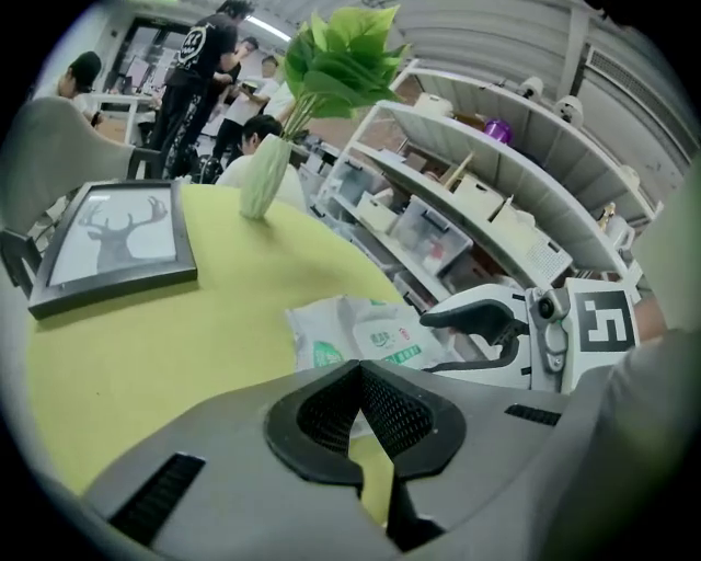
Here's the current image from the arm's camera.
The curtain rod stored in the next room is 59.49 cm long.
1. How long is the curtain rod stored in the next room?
The curtain rod is 59.49 cm long.
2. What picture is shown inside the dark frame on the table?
It shows the grey silhouette of a deer's head with antlers.
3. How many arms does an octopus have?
Eight arms
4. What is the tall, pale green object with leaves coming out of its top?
It is a vase holding a leafy plant.
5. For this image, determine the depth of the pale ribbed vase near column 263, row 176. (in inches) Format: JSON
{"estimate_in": 7.2}
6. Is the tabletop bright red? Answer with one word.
No
